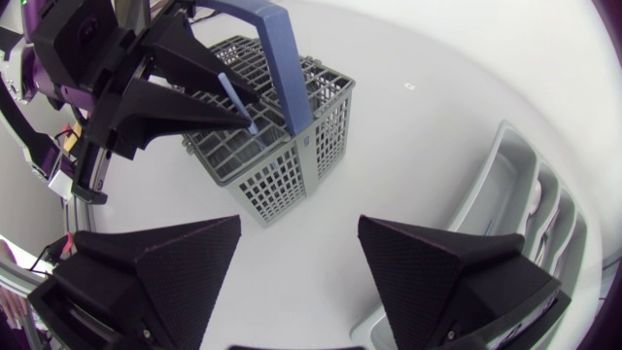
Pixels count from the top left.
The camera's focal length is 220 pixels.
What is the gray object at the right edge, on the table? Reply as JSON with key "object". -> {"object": "compartmented tray"}
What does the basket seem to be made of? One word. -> Plastic
Which has the larger depth value, the blue handle at (288, 82) or pixel (209, 35)? -> I think pixel (209, 35).
If I'm looking through this camera, how far away is pixel (468, 37)? Measure in centimetres. No need to be exact. -> About 37 cm from the camera.
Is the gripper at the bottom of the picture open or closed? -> It is open, with a gap between its two fingers.
